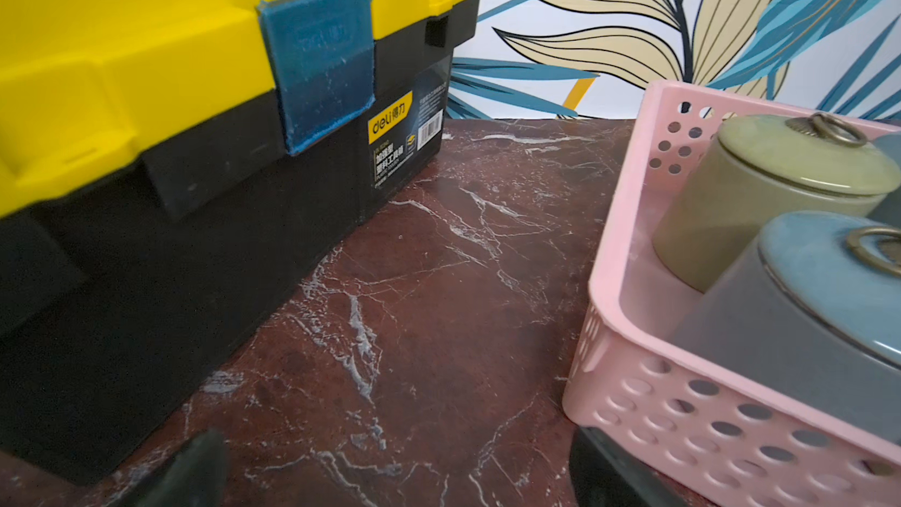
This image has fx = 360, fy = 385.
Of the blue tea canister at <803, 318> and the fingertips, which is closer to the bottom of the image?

the fingertips

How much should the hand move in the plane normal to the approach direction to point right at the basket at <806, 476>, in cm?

right: 14.5 and down: 4.0

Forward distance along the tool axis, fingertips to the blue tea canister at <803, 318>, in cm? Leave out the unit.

4.5

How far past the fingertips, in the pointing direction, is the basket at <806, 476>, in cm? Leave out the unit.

1.6

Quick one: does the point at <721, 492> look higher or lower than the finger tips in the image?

lower

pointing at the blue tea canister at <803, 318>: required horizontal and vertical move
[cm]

right: 15.1 and up: 0.2

